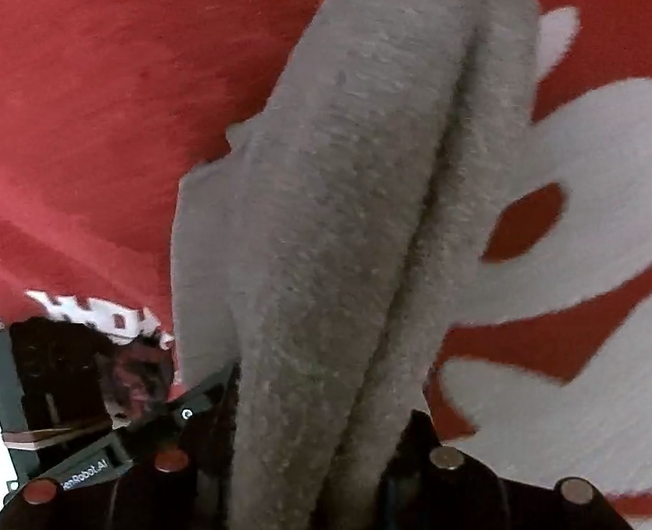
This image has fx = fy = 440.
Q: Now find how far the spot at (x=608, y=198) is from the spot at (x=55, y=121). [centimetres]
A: ~28 centimeters
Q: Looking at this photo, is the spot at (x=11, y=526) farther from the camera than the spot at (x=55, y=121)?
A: no
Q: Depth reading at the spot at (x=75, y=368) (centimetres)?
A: ~23 centimeters
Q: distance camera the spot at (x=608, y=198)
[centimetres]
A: ~11 centimeters
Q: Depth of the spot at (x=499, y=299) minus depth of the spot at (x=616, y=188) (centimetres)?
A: ~4 centimeters
